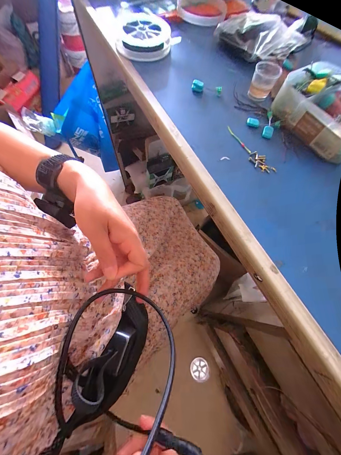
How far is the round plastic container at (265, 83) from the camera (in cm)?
29.4
